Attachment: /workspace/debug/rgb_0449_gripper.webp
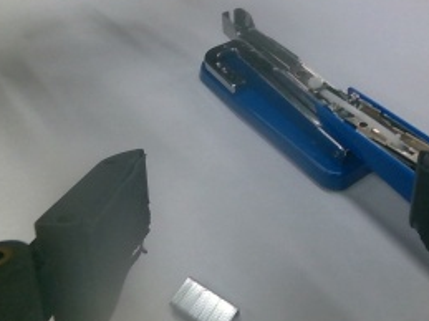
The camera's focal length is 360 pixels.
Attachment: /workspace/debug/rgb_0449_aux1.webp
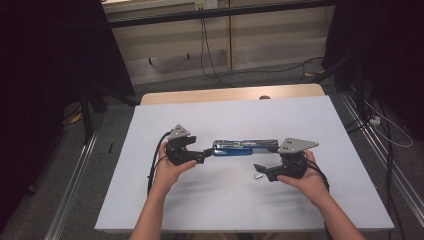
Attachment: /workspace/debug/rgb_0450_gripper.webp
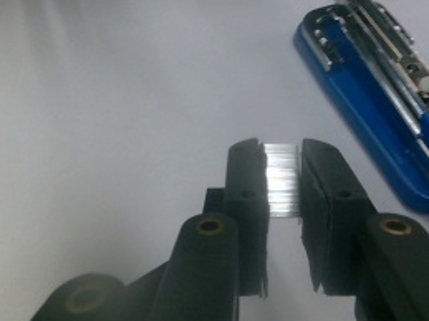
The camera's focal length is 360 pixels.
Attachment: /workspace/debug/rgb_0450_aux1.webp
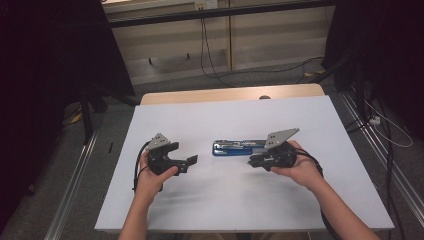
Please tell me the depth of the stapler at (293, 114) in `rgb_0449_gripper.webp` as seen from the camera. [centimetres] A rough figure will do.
19 centimetres
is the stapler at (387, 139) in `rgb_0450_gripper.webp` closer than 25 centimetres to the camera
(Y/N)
Y
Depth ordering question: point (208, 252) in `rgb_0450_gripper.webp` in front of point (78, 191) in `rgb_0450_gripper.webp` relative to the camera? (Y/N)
Y
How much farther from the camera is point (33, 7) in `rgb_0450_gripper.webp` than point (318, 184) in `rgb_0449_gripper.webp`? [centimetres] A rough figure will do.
9 centimetres
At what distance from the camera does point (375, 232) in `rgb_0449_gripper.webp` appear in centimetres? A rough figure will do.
16 centimetres
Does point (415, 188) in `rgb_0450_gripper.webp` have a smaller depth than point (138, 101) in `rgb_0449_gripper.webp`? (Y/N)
Y
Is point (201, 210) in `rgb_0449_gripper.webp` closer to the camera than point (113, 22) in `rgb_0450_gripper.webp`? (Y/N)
Y
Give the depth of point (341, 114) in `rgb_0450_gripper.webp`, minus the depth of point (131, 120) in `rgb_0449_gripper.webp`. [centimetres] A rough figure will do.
-4 centimetres
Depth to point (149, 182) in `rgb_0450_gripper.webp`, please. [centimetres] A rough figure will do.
18 centimetres
